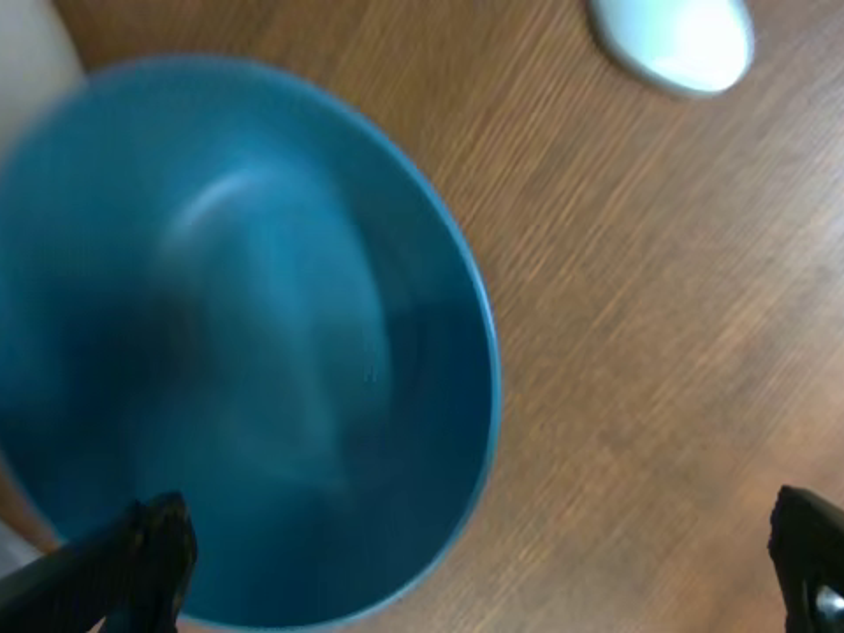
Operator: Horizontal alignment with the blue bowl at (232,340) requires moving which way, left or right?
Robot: Left
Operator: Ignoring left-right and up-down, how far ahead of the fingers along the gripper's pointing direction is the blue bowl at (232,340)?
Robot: Roughly 12.8 cm
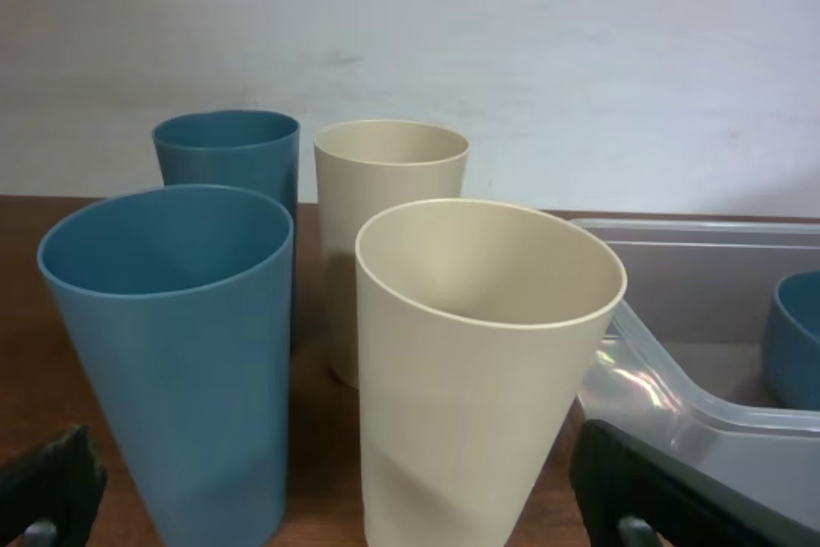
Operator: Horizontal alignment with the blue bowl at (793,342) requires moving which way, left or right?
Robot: Right
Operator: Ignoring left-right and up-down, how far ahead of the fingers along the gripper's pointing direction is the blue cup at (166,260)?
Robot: Roughly 13.8 cm
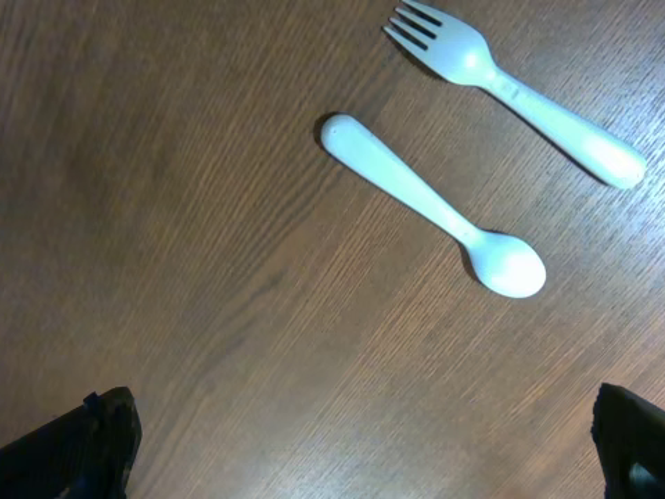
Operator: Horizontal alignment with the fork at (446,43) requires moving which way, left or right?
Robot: Right
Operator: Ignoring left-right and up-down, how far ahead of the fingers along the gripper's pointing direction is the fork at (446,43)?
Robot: Roughly 17.0 cm
